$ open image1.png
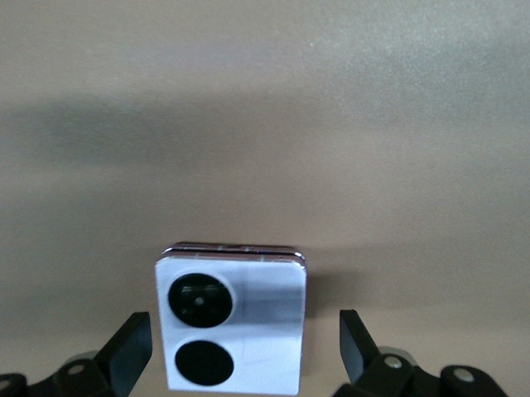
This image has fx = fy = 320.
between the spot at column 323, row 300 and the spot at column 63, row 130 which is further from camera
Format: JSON {"estimate": "spot at column 323, row 300"}
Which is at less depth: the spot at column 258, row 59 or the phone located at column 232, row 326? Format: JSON {"estimate": "spot at column 258, row 59"}
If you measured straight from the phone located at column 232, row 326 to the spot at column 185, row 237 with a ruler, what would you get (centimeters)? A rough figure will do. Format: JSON {"estimate_cm": 5}
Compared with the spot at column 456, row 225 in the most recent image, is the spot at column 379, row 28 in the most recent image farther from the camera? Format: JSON {"estimate": false}
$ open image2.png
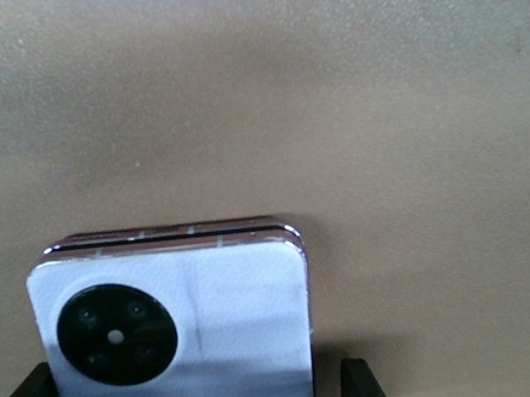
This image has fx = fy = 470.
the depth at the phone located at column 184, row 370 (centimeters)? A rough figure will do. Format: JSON {"estimate_cm": 13}
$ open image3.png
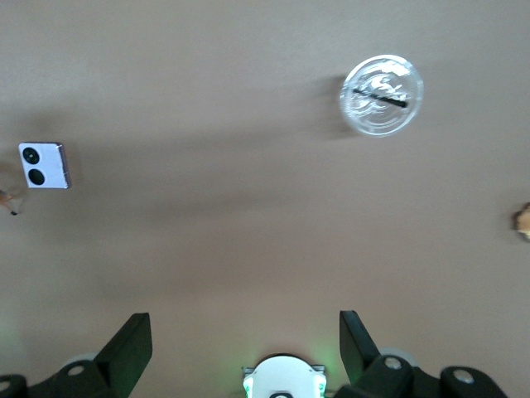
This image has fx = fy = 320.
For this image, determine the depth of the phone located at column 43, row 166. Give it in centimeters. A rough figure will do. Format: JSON {"estimate_cm": 59}
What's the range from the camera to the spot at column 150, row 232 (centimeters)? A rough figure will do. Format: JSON {"estimate_cm": 64}
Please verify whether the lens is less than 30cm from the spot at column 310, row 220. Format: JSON {"estimate": false}
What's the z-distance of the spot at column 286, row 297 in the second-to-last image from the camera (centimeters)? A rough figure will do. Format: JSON {"estimate_cm": 12}
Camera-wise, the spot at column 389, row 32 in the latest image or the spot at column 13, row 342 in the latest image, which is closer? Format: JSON {"estimate": "spot at column 389, row 32 in the latest image"}
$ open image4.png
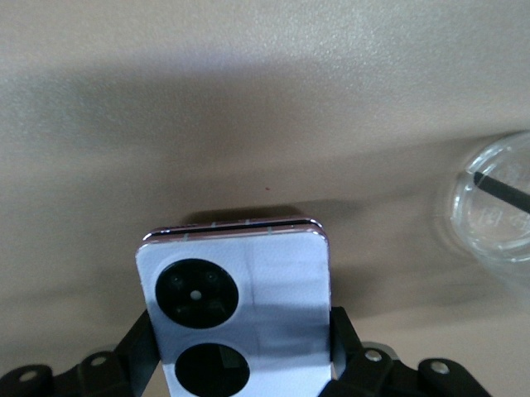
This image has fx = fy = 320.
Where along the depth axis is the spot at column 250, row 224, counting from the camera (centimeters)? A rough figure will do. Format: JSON {"estimate_cm": 13}
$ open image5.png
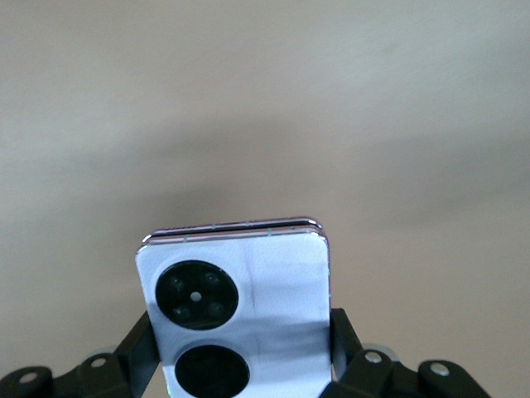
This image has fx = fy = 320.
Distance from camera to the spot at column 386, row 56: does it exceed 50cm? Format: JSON {"estimate": false}
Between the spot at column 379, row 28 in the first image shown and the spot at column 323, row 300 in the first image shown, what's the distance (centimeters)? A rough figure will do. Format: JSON {"estimate_cm": 13}
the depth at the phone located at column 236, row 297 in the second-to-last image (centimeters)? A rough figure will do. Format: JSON {"estimate_cm": 13}
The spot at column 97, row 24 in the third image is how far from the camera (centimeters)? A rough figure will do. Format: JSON {"estimate_cm": 52}
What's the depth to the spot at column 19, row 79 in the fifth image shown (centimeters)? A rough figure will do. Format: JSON {"estimate_cm": 32}
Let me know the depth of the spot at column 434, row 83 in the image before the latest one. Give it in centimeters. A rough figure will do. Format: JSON {"estimate_cm": 13}
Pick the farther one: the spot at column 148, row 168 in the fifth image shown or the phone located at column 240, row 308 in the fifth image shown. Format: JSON {"estimate": "spot at column 148, row 168 in the fifth image shown"}
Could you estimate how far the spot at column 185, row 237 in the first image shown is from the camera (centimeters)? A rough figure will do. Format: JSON {"estimate_cm": 17}
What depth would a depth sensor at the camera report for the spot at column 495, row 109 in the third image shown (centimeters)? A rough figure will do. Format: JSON {"estimate_cm": 52}
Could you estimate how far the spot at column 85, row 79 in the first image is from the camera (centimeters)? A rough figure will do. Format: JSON {"estimate_cm": 14}
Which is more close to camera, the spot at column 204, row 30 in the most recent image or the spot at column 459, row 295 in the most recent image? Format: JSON {"estimate": "spot at column 204, row 30 in the most recent image"}
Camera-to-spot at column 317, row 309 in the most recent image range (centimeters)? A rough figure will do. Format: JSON {"estimate_cm": 13}
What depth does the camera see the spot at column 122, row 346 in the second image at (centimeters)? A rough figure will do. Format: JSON {"estimate_cm": 12}
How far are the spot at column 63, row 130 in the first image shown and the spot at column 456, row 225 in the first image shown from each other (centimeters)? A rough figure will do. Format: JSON {"estimate_cm": 20}
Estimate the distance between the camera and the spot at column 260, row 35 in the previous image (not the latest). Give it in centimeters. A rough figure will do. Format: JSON {"estimate_cm": 12}
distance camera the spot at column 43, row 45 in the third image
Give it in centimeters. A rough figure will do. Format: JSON {"estimate_cm": 53}
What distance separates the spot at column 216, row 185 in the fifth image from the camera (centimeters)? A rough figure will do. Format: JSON {"estimate_cm": 34}
